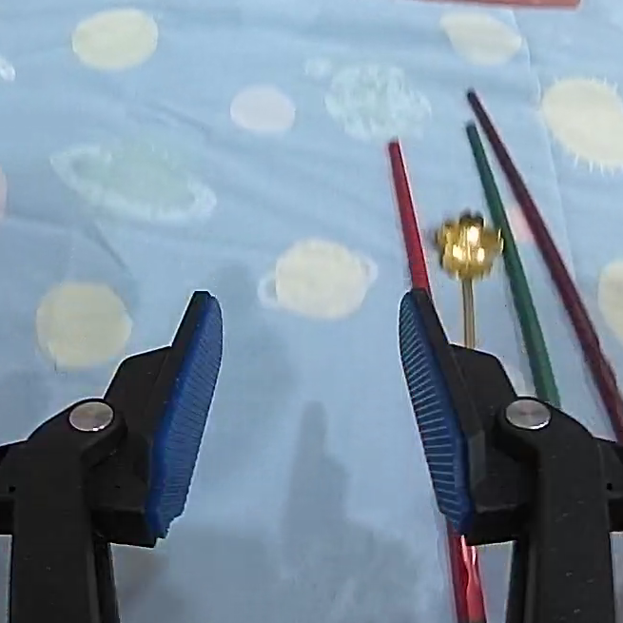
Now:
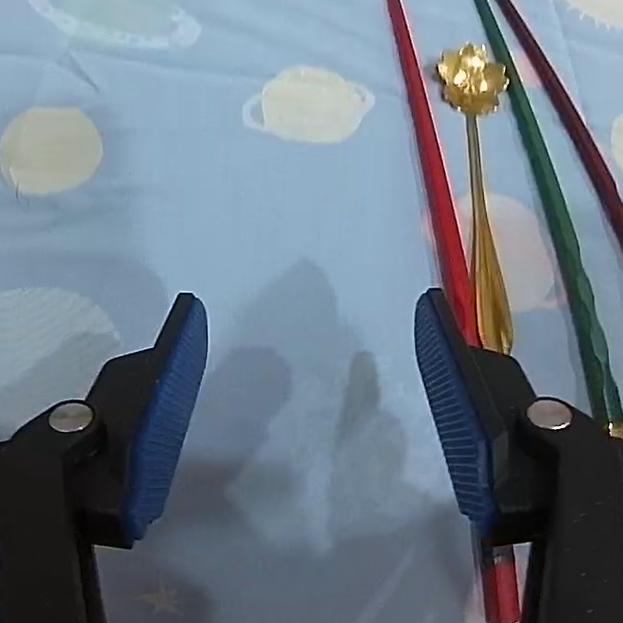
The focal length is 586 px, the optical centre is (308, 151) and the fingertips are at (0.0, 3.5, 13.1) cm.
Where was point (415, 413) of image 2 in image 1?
[411, 549]
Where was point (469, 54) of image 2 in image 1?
[467, 223]
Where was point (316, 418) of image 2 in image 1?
[325, 563]
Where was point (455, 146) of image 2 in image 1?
[450, 313]
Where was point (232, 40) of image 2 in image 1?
[246, 212]
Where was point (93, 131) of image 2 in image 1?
[121, 307]
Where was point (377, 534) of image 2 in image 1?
out of view
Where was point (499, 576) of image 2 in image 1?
out of view
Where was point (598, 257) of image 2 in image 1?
[578, 408]
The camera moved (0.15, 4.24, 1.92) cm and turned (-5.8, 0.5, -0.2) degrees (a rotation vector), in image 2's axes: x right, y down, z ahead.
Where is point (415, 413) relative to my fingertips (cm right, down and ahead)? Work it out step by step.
Same point in image 1: (411, 549)
Lens distortion: too large to triangulate
Estimated depth ~ 14.7 cm
Right of the camera ~ 2.9 cm
Down from the camera ~ 7.2 cm
Offset = (right, down, depth) - fingertips = (2.9, 7.2, 14.7) - (0.0, 3.5, 13.1) = (2.9, 3.7, 1.6) cm
Would closing now pinch that exact spot? no
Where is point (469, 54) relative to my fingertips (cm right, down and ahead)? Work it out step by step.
Same point in image 1: (467, 223)
Lens distortion: small
Corrected for the turn = (467, 223) rotated by (5.8, -0.5, 0.2) degrees = (460, 164)
Parallax in y = 164 - 54 = 110 px
Pixels from centre = 164 - 151 = 13 px
Depth = (focal length * move down - pixels from centre * move ahead) / parallax = (586 * 4.24 - 13 * 1.92) / 110 = (2484.64 - 24.96) / 110 = 2459.68 / 110 = 22.4 cm
Right of the camera ~ 6.4 cm
Down from the camera ~ -3.8 cm
Offset = (right, down, depth) - fingertips = (6.4, -3.8, 22.4) - (0.0, 3.5, 13.1) = (6.4, -7.3, 9.3) cm
Would closing now pinch that exact spot? no
